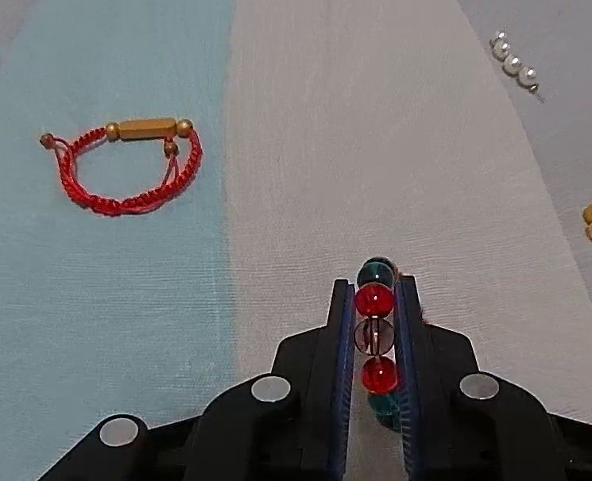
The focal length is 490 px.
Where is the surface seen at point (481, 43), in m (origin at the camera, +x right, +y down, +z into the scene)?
(0.112, -0.120, 0.266)

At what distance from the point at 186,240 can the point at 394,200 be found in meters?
0.09

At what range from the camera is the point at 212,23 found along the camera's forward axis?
0.27 meters

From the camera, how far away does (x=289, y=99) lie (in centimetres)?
23.5

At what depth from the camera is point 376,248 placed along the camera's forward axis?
0.20 metres

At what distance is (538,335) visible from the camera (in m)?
0.18

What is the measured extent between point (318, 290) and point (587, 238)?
128 millimetres

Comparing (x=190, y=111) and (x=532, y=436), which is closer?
(x=532, y=436)

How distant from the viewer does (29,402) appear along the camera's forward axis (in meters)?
0.16

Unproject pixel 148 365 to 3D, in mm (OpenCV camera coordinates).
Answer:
(-55, 47, 172)

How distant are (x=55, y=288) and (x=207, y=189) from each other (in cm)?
7.9

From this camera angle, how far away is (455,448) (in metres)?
0.07

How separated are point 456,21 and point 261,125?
0.15 metres

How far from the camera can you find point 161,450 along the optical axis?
0.238ft

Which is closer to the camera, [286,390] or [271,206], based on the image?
[286,390]

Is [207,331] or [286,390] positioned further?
[207,331]

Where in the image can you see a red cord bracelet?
(124,168)

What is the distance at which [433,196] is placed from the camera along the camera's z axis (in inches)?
8.20
